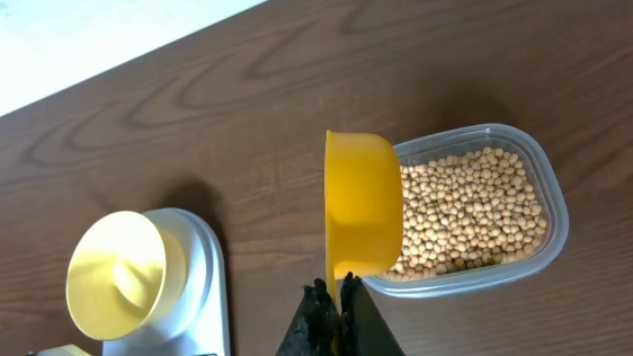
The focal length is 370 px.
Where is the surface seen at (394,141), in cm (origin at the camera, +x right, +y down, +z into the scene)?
(8.2, -3.8, 38.0)

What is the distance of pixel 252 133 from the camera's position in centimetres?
44.3

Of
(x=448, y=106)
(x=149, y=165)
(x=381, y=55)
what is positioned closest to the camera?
(x=448, y=106)

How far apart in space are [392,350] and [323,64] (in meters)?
0.41

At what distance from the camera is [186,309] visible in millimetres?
365

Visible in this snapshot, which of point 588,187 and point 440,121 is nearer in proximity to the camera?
point 588,187

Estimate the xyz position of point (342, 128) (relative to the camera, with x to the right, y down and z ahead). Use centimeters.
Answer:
(3.0, -5.4, 40.4)

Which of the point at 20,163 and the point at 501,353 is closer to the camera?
the point at 501,353

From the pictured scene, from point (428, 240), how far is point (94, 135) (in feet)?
1.62

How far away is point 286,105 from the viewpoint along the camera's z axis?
17.26 inches

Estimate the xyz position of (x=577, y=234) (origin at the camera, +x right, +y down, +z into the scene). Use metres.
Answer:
(0.221, 0.048, 0.301)

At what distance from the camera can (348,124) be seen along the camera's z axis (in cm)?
40.4

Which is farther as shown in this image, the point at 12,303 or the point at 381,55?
the point at 12,303

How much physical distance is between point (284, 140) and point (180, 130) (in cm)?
15.3

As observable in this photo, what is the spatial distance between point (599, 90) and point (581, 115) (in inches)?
1.15

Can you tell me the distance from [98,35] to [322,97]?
33.2 cm

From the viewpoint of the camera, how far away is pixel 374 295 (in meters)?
0.34

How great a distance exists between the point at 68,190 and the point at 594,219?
24.67 inches

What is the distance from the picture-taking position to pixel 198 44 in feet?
1.70

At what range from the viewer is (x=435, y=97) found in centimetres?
38.0

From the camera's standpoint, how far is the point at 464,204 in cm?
28.8

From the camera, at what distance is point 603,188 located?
305 mm

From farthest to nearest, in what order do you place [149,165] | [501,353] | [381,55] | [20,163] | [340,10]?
[20,163], [149,165], [340,10], [381,55], [501,353]
